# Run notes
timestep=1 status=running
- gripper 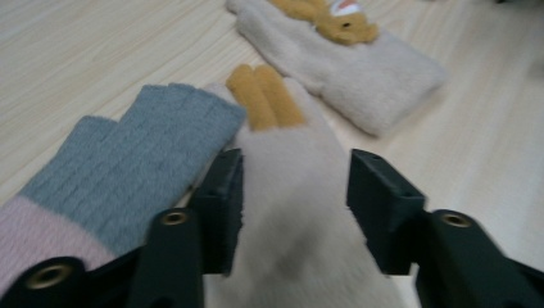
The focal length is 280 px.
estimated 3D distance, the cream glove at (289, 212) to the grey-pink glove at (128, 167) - 9.7 centimetres.
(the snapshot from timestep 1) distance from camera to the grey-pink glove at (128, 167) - 16.2 centimetres.
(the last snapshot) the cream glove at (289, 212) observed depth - 15.9 centimetres.
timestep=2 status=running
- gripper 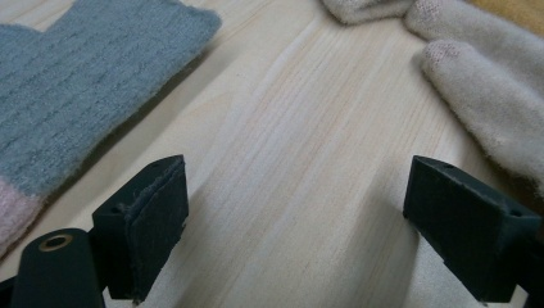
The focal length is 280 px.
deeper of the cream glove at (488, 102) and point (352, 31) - Point (352, 31).
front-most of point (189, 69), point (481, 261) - Point (481, 261).
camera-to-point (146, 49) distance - 12.4 centimetres.
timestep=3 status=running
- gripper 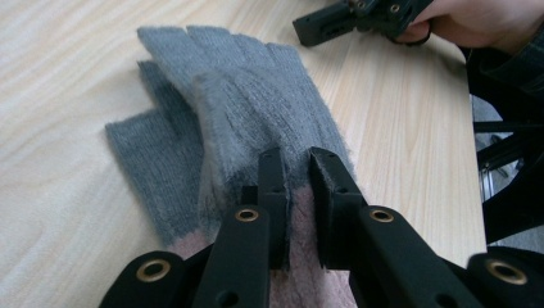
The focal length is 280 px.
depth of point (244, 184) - 9.9 centimetres.
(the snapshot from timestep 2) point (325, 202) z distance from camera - 10.5 centimetres.
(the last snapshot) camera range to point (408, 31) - 25.0 centimetres.
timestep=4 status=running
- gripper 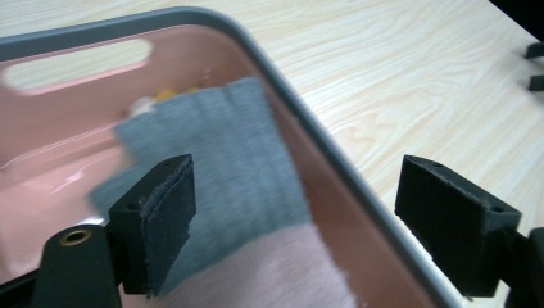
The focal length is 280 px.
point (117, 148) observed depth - 22.1 centimetres.
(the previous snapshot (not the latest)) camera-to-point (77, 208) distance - 11.5 centimetres.
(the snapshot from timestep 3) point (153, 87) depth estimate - 14.5 centimetres.
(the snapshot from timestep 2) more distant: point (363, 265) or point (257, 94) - Point (257, 94).
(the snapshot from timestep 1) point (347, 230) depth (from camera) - 15.3 centimetres.
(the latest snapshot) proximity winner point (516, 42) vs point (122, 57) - Point (122, 57).
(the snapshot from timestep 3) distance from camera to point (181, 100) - 14.3 centimetres.
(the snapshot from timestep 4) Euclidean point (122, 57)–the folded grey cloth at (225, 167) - 17.4 centimetres.
